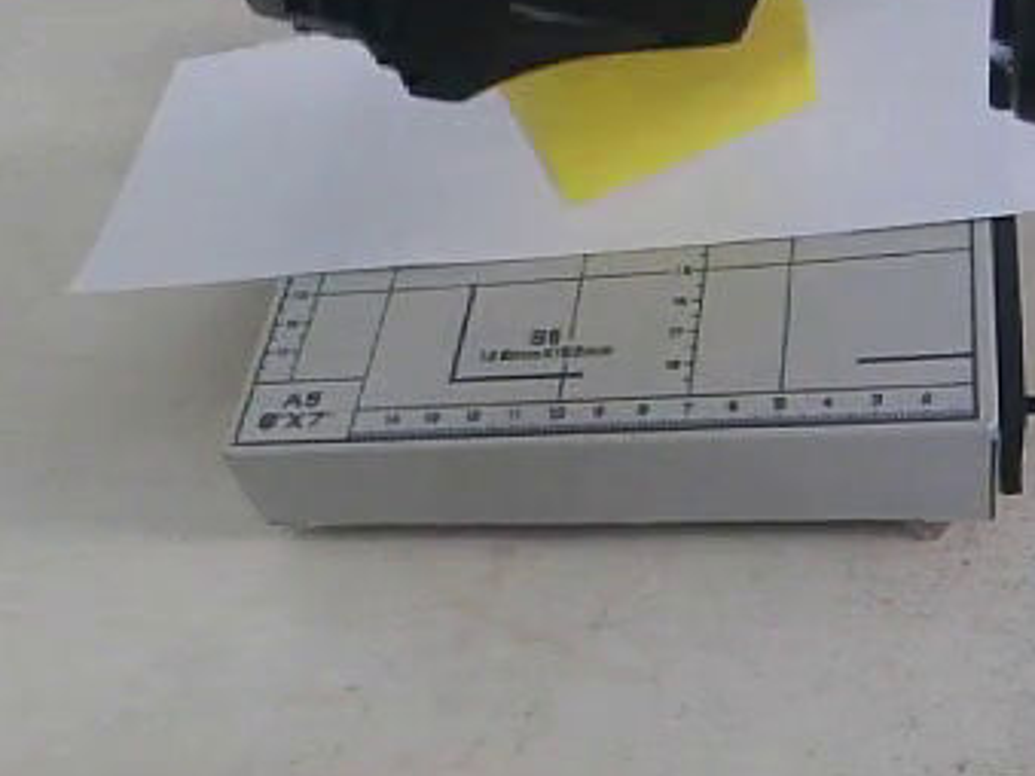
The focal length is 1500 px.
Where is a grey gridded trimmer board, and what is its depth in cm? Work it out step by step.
Pixel: (795, 377)
Endpoints: (251, 378), (999, 372)
Size in the image = sqrt((999 - 251)^2 + (378 - 372)^2) = 748 px
Actual size: about 17.7 cm
Distance from the camera = focal length * actual size / size in the image = 1500 * 17.7 / 748 = 35.5 cm
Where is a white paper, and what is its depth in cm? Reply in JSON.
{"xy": [291, 160], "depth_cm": 42.9}
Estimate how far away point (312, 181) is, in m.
0.421
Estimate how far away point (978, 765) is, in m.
0.306
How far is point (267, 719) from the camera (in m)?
0.360
